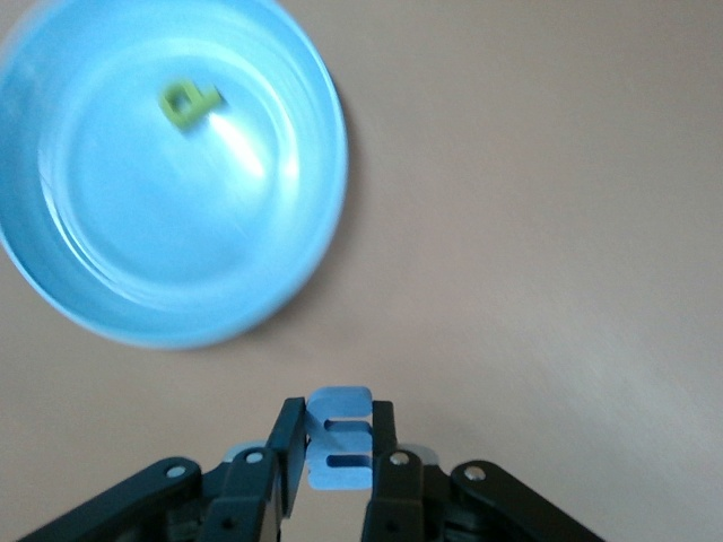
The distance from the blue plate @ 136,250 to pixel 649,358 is 11.7 in.
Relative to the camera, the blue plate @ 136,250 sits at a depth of 9.9 in.
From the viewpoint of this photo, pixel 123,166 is 9.9 in away.
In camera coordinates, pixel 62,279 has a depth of 9.6 in.
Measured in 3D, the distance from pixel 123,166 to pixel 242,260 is 3.5 in.
